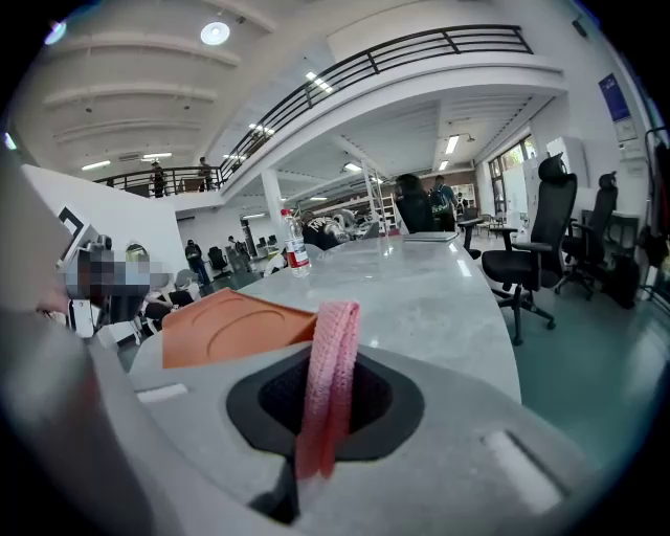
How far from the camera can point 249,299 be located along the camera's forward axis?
0.722 feet

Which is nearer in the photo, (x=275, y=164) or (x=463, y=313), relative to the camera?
(x=463, y=313)

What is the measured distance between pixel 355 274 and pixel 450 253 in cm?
31.0

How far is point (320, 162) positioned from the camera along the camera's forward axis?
388.3 centimetres

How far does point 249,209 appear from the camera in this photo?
5.278 meters

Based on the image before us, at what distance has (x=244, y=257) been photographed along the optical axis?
5.117 meters

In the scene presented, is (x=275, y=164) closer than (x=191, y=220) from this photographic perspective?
Yes

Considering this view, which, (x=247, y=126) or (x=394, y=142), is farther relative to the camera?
(x=247, y=126)

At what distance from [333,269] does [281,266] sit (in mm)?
2031

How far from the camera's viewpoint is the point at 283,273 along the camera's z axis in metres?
0.627

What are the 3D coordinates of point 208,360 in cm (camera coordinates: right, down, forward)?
(-10.5, 8.3, 10.4)

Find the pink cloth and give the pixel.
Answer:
(330,351)

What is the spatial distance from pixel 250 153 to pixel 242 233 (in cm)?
302.1

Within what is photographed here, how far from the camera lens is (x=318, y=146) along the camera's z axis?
9.755ft

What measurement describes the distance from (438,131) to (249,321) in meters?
4.274

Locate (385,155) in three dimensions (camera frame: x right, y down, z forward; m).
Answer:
(1.565, -3.142, 3.899)

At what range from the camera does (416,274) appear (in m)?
0.347

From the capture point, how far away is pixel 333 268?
54.8cm
